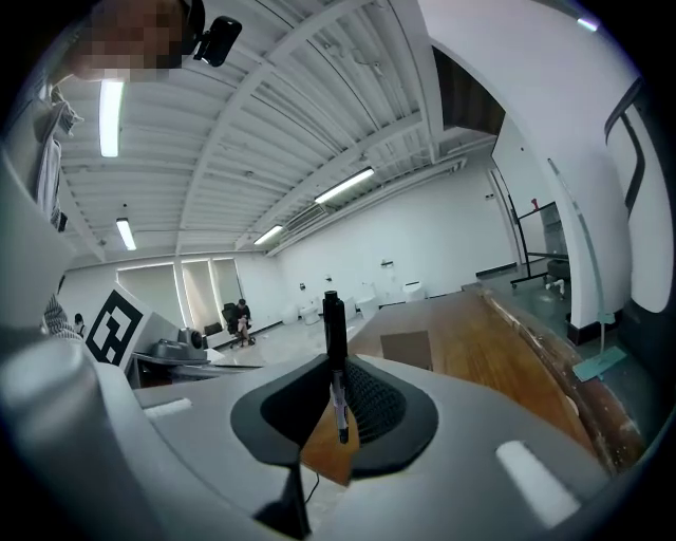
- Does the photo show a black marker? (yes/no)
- Yes.
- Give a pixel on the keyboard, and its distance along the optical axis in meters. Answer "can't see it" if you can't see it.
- can't see it
